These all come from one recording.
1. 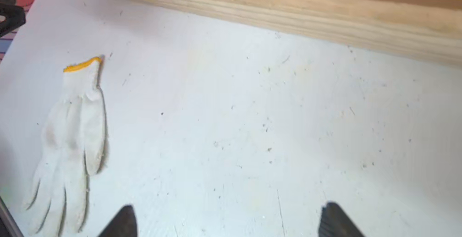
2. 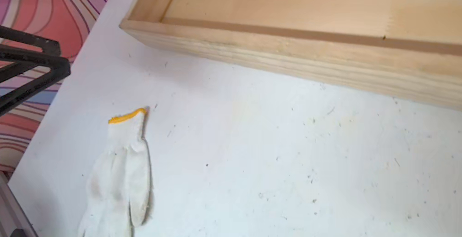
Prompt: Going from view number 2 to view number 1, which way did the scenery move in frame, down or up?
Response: up

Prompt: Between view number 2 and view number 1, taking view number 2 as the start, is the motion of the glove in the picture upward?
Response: yes

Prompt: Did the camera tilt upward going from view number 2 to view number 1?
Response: no

